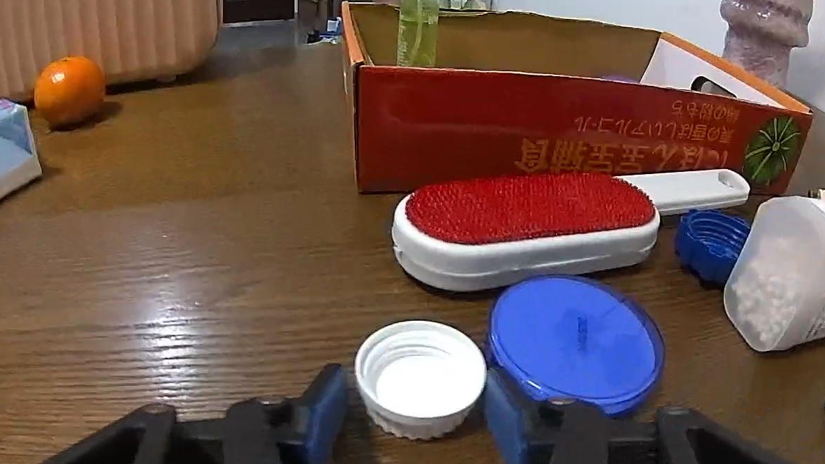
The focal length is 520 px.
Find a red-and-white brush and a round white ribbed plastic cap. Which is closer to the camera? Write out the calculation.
Red-and-white brush: at (473, 234), depth ≈ 20.6 cm
Round white ribbed plastic cap: at (418, 373), depth ≈ 15.6 cm
Depths: 15.6 < 20.6
Closer: round white ribbed plastic cap
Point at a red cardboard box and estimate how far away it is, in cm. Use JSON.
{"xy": [527, 92], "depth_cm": 25.5}
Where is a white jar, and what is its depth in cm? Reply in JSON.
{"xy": [810, 272], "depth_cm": 16.7}
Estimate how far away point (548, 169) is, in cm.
28.6
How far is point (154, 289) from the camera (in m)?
0.205
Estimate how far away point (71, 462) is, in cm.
6.7
